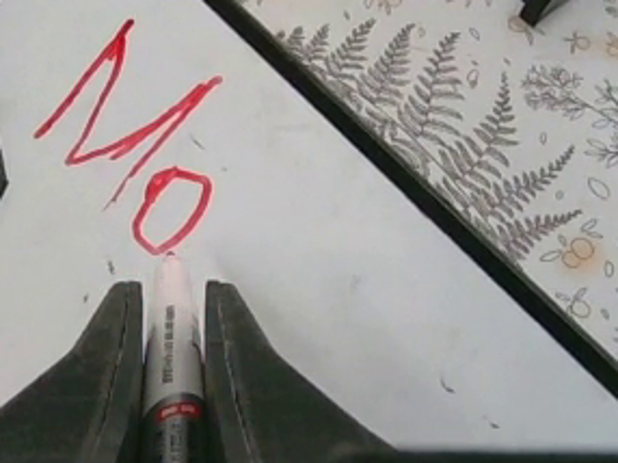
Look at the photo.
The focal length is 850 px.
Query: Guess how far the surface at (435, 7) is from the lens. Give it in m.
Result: About 0.392 m.
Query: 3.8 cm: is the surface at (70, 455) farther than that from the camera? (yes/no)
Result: Yes.
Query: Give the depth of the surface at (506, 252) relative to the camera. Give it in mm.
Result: About 345 mm.
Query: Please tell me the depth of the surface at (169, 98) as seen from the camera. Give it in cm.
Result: About 23.6 cm.
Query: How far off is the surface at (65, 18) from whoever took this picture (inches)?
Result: About 9.7 in.
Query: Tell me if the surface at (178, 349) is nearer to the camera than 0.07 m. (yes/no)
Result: No.
